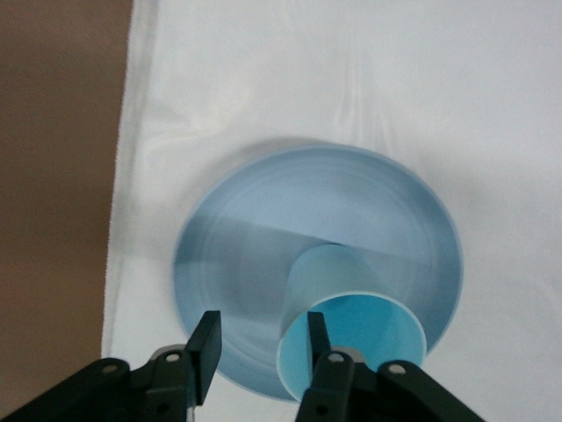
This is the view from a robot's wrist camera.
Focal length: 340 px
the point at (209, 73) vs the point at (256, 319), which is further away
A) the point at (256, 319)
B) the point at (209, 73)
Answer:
A) the point at (256, 319)
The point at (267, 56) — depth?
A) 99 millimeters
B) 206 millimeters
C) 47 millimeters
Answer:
B) 206 millimeters
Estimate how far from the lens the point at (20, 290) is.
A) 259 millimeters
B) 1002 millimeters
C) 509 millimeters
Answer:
A) 259 millimeters
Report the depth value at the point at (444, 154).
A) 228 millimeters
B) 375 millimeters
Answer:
A) 228 millimeters
